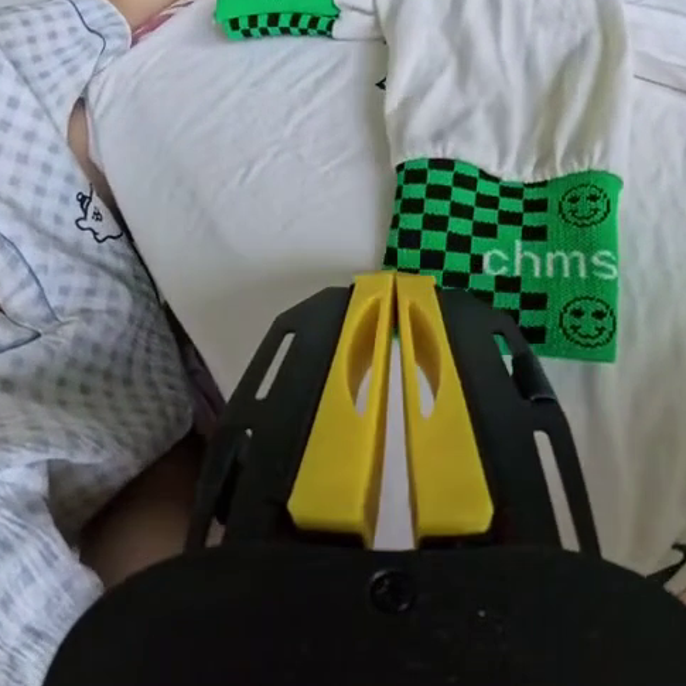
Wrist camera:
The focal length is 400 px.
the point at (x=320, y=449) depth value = 7.4 cm
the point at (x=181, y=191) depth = 25.3 cm
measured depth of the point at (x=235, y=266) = 23.0 cm
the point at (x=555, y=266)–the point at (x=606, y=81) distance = 14.3 cm
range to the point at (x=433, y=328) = 9.5 cm
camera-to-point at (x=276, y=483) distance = 7.0 cm
